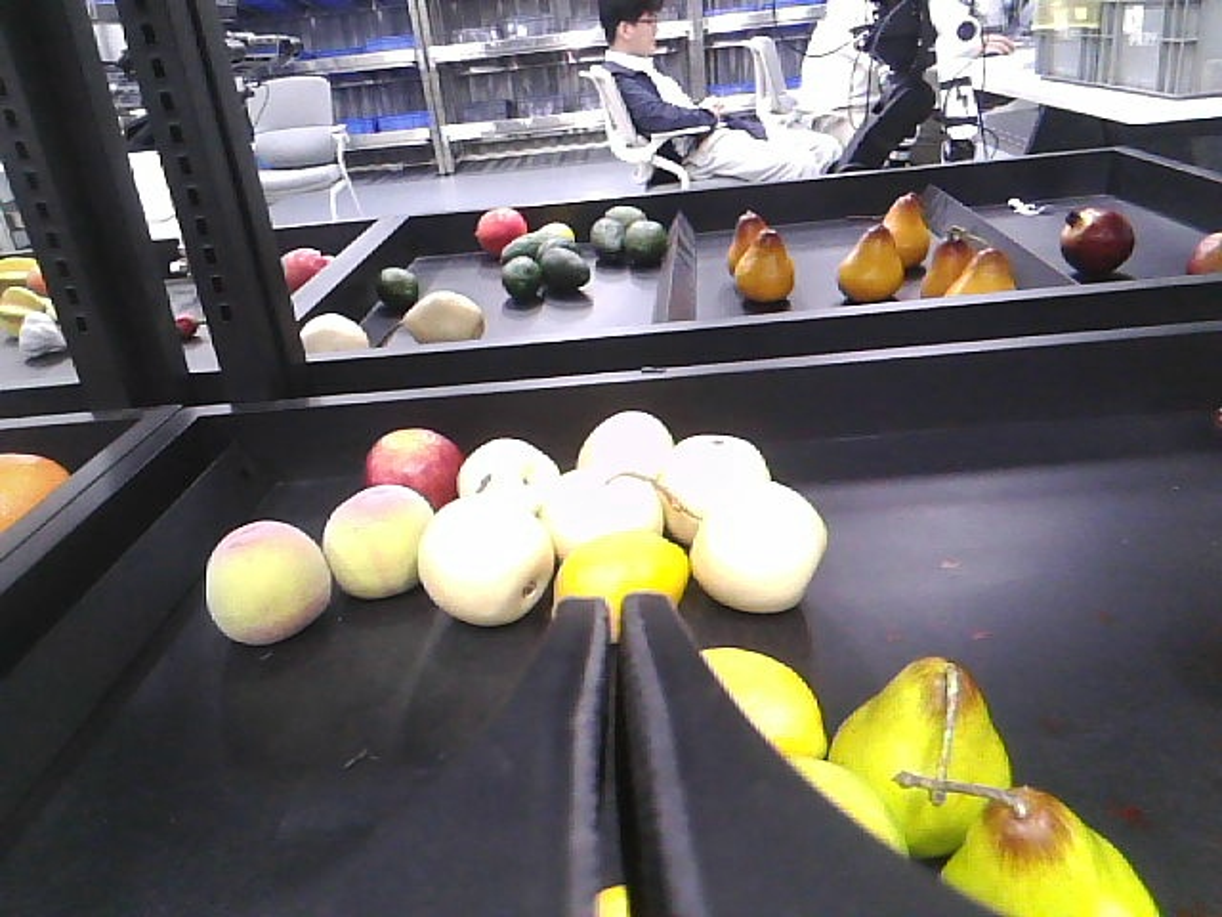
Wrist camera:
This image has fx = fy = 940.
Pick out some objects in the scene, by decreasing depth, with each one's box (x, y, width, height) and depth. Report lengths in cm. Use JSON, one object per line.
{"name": "red apple", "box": [475, 206, 52, 52], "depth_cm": 147.8}
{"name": "brown orange pear", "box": [727, 210, 41, 65], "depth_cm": 120.7}
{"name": "brown orange pear", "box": [882, 193, 50, 76], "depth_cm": 119.8}
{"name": "brown orange pear", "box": [733, 229, 61, 73], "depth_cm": 113.4}
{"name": "brown orange pear", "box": [836, 224, 69, 80], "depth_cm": 110.6}
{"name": "red apple", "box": [1060, 206, 74, 71], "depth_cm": 109.2}
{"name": "brown orange pear", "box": [920, 227, 56, 71], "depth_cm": 101.4}
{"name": "red apple", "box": [1186, 231, 36, 44], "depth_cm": 96.6}
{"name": "brown orange pear", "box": [945, 248, 73, 48], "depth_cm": 95.2}
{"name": "red apple", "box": [365, 428, 99, 82], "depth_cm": 71.1}
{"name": "pale yellow apple", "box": [323, 485, 110, 115], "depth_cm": 62.6}
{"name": "pale yellow apple", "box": [204, 520, 128, 126], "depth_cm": 59.2}
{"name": "yellow lemon", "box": [554, 531, 135, 109], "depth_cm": 55.6}
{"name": "yellow lemon", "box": [701, 646, 126, 112], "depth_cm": 43.9}
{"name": "green pear", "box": [829, 657, 183, 201], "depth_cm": 38.9}
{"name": "green pear", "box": [941, 787, 218, 130], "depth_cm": 31.9}

